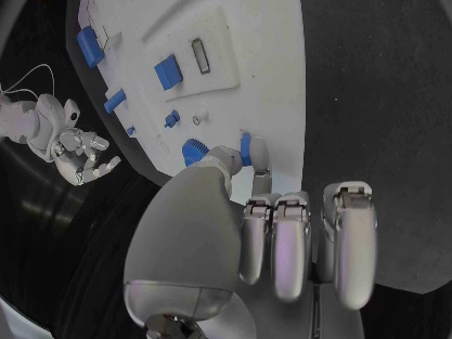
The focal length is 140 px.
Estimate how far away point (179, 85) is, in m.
0.129
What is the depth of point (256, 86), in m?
0.105
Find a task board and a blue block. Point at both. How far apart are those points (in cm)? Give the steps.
Task board: at (223, 56), depth ≈ 9.2 cm
Blue block: at (168, 70), depth ≈ 10.7 cm
Difference in the image plane ≈ 5.1 cm
Depth difference = 10.7 - 9.2 = 1.5 cm
Distance = sqrt(difference in the image plane^2 + depth difference^2) = sqrt(5.1^2 + 1.5^2) = 5.3 cm
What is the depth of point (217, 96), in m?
0.128
